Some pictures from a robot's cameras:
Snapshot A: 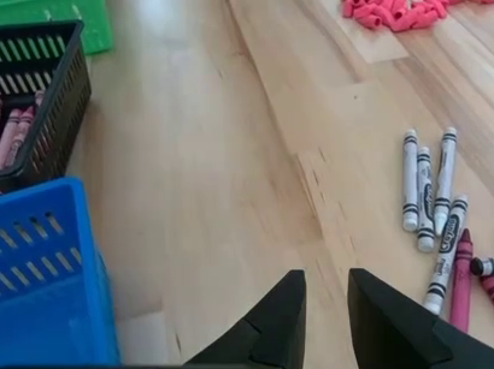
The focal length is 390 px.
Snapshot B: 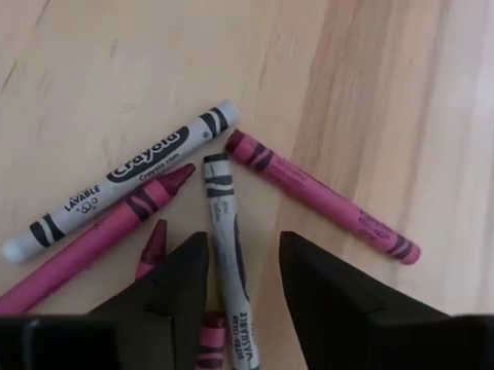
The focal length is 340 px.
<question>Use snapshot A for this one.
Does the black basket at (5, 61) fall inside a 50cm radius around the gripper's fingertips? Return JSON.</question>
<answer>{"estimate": true}</answer>
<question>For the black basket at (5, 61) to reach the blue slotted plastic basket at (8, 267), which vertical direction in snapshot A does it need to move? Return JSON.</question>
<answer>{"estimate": "down"}</answer>
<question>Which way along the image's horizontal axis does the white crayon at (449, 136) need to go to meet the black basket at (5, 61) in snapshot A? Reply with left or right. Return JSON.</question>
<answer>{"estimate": "left"}</answer>
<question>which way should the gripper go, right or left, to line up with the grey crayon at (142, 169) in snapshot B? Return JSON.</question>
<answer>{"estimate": "left"}</answer>
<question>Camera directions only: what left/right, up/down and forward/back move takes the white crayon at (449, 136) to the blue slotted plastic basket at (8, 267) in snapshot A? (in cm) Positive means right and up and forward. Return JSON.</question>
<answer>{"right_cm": -24.6, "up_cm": -8.0, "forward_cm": -7.9}</answer>
